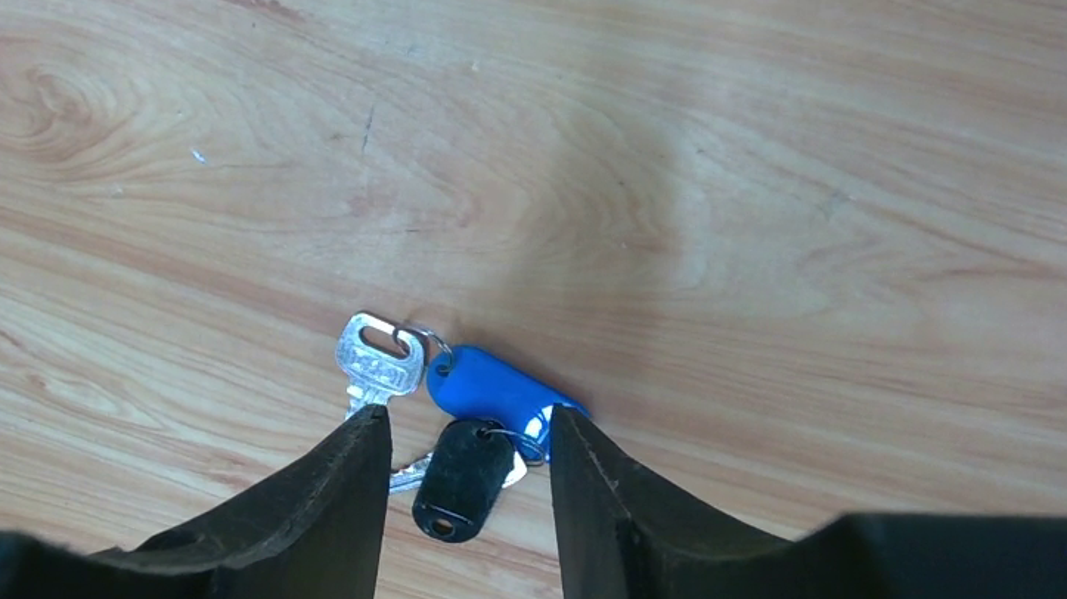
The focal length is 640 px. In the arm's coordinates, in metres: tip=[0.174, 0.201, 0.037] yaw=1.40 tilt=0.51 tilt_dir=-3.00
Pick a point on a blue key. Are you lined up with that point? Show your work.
Blue key: at (483, 390)
Where the gripper would land: (464, 376)
Offset right in the picture ~ 0.006 m
Offset up in the picture ~ -0.003 m
Picture right, in the arm's axes = (cos(yaw), sin(yaw)) = (cos(1.40), sin(1.40)) = (0.170, 0.985)
Picture up, in the arm's axes = (-sin(yaw), cos(yaw)) = (-0.985, 0.170)
Move = offset right * picture right + offset up * picture up = 0.006 * (0.170, 0.985) + (-0.003) * (-0.985, 0.170) = (0.004, 0.005) m
Target = tip + move = (0.174, 0.201) + (0.004, 0.005) = (0.178, 0.206) m
Distance to move = sqrt(0.004**2 + 0.005**2) = 0.006 m
Lined up (within 0.02 m)? 0.006 < 0.02, so yes
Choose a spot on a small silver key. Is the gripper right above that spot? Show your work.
Small silver key: at (382, 375)
Where the gripper would land: (464, 376)
Offset right in the picture ~ -0.023 m
Offset up in the picture ~ -0.002 m
Picture right, in the arm's axes = (cos(yaw), sin(yaw)) = (cos(1.40), sin(1.40)) = (0.170, 0.985)
Picture up, in the arm's axes = (-sin(yaw), cos(yaw)) = (-0.985, 0.170)
Move = offset right * picture right + offset up * picture up = -0.023 * (0.170, 0.985) + (-0.002) * (-0.985, 0.170) = (-0.002, -0.023) m
Target = tip + move = (0.174, 0.201) + (-0.002, -0.023) = (0.172, 0.178) m
Distance to move = sqrt((-0.002)**2 + (-0.023)**2) = 0.023 m
Lined up (within 0.02 m)? 0.023 >= 0.02, so no
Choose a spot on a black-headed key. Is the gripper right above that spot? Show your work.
Black-headed key: at (474, 453)
Where the gripper would land: (464, 376)
Offset right in the picture ~ 0.004 m
Offset up in the picture ~ -0.021 m
Picture right, in the arm's axes = (cos(yaw), sin(yaw)) = (cos(1.40), sin(1.40)) = (0.170, 0.985)
Picture up, in the arm's axes = (-sin(yaw), cos(yaw)) = (-0.985, 0.170)
Move = offset right * picture right + offset up * picture up = 0.004 * (0.170, 0.985) + (-0.021) * (-0.985, 0.170) = (0.021, 0.000) m
Target = tip + move = (0.174, 0.201) + (0.021, 0.000) = (0.195, 0.201) m
Distance to move = sqrt(0.021**2 + 0.000**2) = 0.021 m
Lined up (within 0.02 m)? 0.021 >= 0.02, so no
